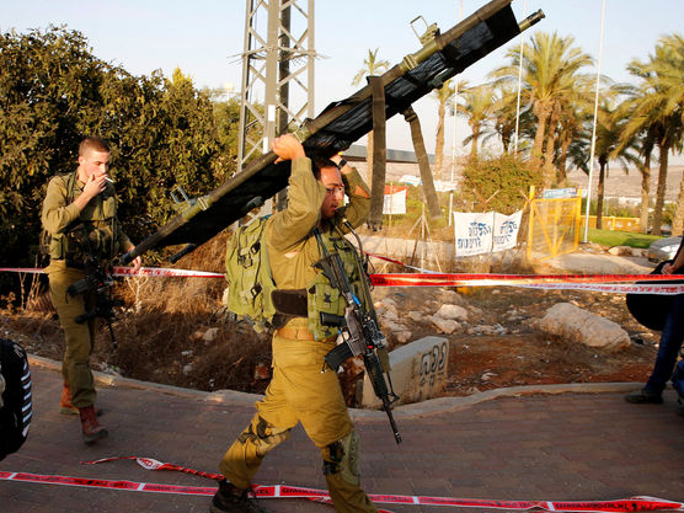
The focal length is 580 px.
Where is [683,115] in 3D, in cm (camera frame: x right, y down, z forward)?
(1582, -658, 2788)

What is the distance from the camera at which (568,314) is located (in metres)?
8.03

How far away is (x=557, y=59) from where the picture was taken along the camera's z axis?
33014 millimetres

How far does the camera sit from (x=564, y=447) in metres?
4.48

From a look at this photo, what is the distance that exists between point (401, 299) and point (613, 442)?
5.58 m

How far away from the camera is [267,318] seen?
3.04 metres

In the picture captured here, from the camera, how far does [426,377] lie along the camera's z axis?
18.7 ft

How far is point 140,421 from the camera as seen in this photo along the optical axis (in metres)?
4.67

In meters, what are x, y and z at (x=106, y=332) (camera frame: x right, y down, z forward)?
(-3.24, 1.05, 7.70)

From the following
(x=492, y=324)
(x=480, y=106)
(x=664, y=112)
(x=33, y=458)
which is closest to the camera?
(x=33, y=458)

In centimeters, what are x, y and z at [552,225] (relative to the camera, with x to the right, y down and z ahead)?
(633, -92, 1781)

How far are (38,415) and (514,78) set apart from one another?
34300mm

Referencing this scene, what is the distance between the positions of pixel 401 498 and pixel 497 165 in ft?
91.7

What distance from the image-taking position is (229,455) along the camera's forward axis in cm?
319

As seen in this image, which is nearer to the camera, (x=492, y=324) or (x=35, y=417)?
(x=35, y=417)

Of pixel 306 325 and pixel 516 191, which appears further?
pixel 516 191

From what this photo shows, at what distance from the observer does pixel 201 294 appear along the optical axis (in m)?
9.07

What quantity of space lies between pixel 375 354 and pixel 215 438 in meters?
2.06

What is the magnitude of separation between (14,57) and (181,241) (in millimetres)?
6072

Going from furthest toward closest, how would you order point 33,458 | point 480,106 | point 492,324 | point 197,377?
point 480,106 → point 492,324 → point 197,377 → point 33,458

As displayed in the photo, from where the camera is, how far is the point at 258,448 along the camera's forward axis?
310cm

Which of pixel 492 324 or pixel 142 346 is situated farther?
pixel 492 324

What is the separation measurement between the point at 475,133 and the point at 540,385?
119 ft
